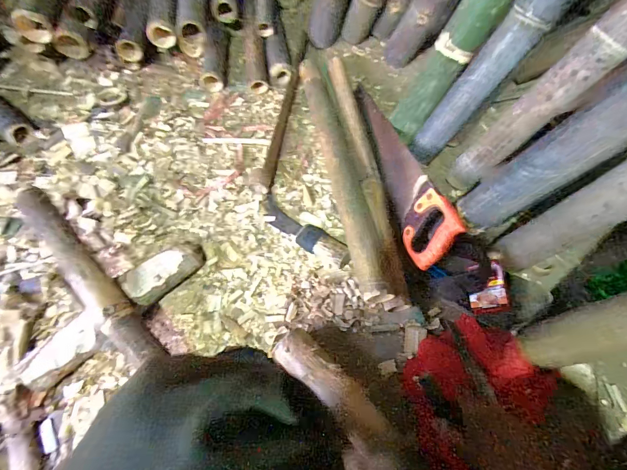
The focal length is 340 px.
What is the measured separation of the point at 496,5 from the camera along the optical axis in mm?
557

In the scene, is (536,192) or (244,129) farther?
(244,129)

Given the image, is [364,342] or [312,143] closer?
[364,342]

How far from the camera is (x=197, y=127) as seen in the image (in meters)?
0.853

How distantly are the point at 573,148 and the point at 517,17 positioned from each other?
251mm

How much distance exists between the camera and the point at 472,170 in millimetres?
666

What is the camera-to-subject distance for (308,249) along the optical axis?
2.192ft

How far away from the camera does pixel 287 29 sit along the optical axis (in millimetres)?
925

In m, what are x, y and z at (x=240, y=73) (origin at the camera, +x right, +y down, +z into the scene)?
(-0.200, -0.442, 0.941)

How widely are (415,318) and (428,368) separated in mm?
88

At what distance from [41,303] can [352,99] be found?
0.765 metres

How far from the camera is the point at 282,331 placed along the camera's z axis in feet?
2.074

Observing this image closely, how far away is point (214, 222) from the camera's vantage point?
0.726 m

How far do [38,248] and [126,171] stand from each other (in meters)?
0.241

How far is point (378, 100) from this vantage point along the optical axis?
87.9 centimetres

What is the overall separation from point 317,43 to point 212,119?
37.1 cm

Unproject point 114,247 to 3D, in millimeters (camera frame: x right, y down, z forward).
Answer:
(-412, 26, 712)

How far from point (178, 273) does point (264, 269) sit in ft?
0.524

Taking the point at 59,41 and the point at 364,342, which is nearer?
the point at 364,342

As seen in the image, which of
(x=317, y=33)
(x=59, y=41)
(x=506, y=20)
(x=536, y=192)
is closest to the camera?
(x=536, y=192)

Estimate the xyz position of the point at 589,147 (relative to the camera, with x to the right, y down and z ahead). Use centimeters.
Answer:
(33.9, -10.7, 42.3)

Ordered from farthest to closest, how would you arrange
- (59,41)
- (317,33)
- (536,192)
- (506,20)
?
1. (317,33)
2. (59,41)
3. (506,20)
4. (536,192)

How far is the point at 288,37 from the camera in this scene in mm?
936
